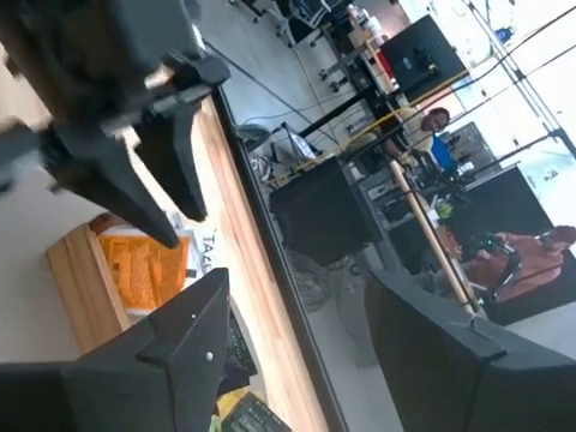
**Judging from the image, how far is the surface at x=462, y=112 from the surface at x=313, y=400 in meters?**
Around 3.85 m.

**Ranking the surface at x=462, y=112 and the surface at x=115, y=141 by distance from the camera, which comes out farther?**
The surface at x=462, y=112 is farther.

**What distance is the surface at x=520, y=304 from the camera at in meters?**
The surface at x=520, y=304 sits about 3.81 m away.

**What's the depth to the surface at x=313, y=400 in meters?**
Looks like 0.50 m.

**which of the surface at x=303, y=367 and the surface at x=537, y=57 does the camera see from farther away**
The surface at x=537, y=57 is further away.

